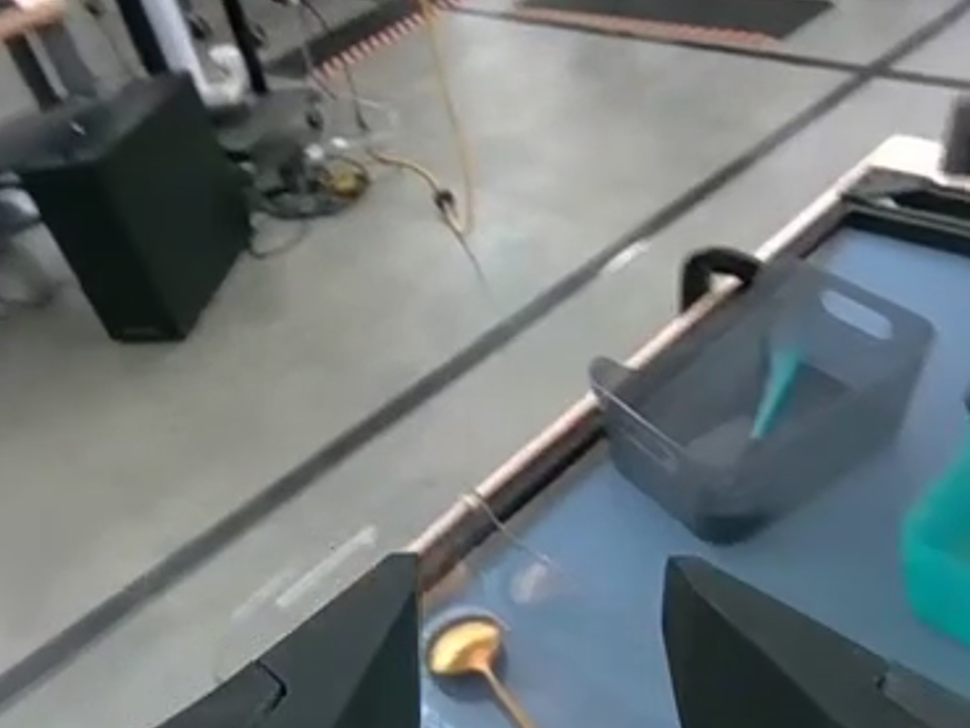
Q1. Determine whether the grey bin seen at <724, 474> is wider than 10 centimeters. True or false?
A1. true

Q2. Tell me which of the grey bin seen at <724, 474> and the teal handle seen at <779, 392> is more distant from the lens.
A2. the teal handle

